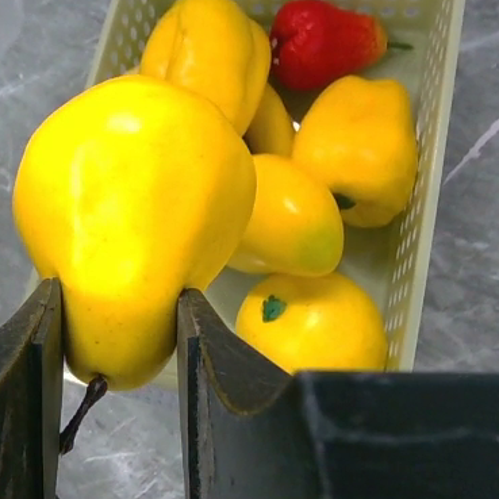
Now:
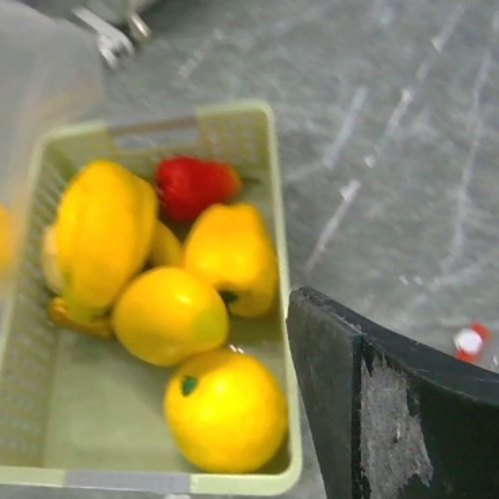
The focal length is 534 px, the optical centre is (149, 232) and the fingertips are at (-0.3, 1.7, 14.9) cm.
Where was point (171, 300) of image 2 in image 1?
[274, 204]
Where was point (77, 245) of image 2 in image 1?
[161, 105]
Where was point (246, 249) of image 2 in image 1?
[380, 144]
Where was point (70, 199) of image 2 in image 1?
[160, 39]
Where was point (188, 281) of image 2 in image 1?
[299, 183]
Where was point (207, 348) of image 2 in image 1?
[309, 275]
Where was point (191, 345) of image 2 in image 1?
[289, 267]
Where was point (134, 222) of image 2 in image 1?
[238, 86]
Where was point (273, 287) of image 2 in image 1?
[406, 200]
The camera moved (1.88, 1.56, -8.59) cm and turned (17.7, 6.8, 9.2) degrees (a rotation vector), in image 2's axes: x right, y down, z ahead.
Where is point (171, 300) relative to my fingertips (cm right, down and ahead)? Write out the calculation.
Same point in image 1: (274, 204)
Lens distortion: small
Corrected for the turn = (274, 204) rotated by (-17.7, -6.8, -9.2) degrees = (218, 355)
Shift in y = 355 - 300 = 55 px
Pixels from centre = 355 - 232 = 123 px
Depth = (focal length · move down - pixels from centre · move ahead) / shift = (534 · 1.56 - 123 · (-8.59)) / 55 = (833.04 - (-1056.57)) / 55 = 1889.61 / 55 = 34.4 cm
Right of the camera = (x - centre x) · depth / focal length = (171 - 149) · 34.4 / 534 = 1.4 cm
Down from the camera = (y - centre y) · depth / focal length = (300 - 232) · 34.4 / 534 = 4.4 cm
Offset = (right, down, depth) - fingertips = (1.4, 4.4, 34.4) - (-0.3, 1.7, 14.9) = (1.7, 2.7, 19.5) cm
Between the fingers? no
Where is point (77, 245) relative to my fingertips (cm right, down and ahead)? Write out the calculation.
Same point in image 1: (161, 105)
Lens distortion: small
Corrected for the turn = (161, 105) rotated by (-17.7, -6.8, -9.2) degrees = (91, 276)
Shift in y = 276 - 245 = 31 px
Pixels from centre = 276 - 232 = 44 px
Depth = (focal length · move down - pixels from centre · move ahead) / shift = (534 · 1.56 - 44 · (-8.59)) / 31 = (833.04 - (-377.96)) / 31 = 1211 / 31 = 39.1 cm
Right of the camera = (x - centre x) · depth / focal length = (77 - 149) · 39.1 / 534 = -5.3 cm
Down from the camera = (y - centre y) · depth / focal length = (245 - 232) · 39.1 / 534 = 1.0 cm
Offset = (right, down, depth) - fingertips = (-5.3, 1.0, 39.1) - (-0.3, 1.7, 14.9) = (-5.0, -0.7, 24.2) cm
Between the fingers? no
